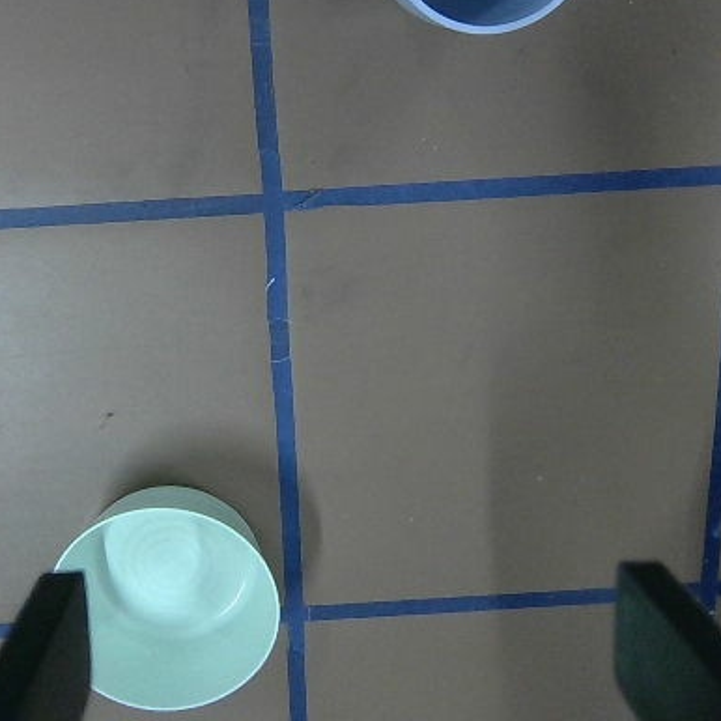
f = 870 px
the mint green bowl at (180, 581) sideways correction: 2.7 inches to the left.
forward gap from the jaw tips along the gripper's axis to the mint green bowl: 12.2 inches.
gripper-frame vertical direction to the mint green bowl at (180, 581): Down.
